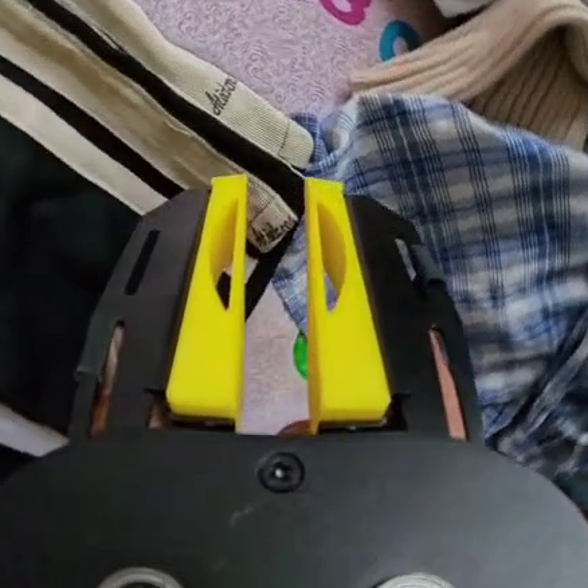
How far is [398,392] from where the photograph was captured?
0.071 meters

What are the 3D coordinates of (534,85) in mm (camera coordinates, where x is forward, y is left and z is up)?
(235, -200, 152)

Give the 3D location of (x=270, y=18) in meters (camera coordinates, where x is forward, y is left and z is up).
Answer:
(0.204, 0.014, 0.182)

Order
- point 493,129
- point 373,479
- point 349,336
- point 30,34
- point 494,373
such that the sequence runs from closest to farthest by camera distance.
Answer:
point 373,479 < point 349,336 < point 30,34 < point 493,129 < point 494,373

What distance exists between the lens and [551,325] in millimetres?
281

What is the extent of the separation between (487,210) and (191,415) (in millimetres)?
261

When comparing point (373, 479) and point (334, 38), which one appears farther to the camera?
point (334, 38)

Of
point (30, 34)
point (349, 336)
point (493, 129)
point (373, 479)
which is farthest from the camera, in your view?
point (493, 129)

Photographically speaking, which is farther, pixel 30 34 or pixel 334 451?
pixel 30 34

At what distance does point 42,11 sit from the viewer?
140 millimetres

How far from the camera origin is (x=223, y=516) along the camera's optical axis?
5.0 cm

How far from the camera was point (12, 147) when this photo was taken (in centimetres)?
17.2

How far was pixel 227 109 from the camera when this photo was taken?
202mm

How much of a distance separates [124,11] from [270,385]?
315 millimetres

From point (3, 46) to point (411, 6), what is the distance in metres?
0.302

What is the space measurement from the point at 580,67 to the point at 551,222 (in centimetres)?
12.3

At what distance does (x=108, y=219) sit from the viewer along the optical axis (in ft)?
0.709

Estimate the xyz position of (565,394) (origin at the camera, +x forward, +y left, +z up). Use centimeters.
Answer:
(31.6, -25.8, -11.4)

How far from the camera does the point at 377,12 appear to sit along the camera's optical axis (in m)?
0.227

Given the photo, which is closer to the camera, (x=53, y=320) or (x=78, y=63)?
(x=78, y=63)

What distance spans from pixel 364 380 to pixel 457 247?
0.250m

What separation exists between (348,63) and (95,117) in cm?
18.3

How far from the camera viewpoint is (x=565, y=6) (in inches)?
5.98
